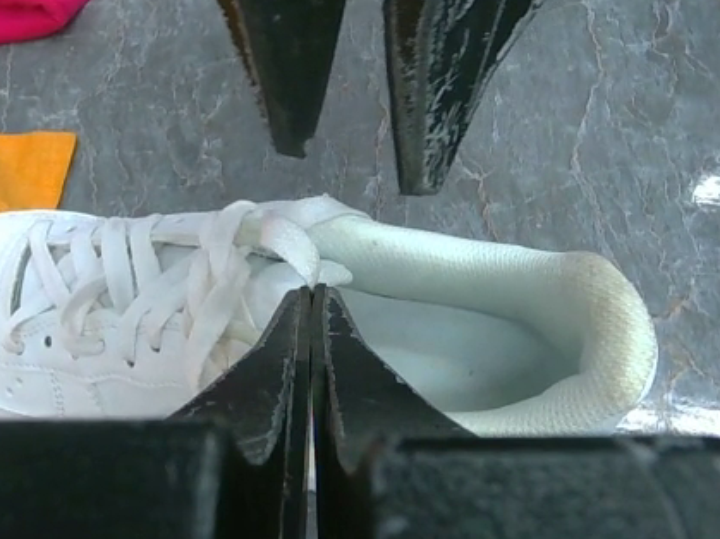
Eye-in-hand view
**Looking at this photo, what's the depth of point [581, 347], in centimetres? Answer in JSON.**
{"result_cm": 18.7}

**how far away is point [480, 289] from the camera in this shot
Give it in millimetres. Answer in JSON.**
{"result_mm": 213}

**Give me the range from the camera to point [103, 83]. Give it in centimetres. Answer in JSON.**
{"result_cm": 34.6}

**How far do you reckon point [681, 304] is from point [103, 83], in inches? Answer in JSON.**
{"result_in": 11.8}

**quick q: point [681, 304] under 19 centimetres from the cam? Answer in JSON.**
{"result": false}

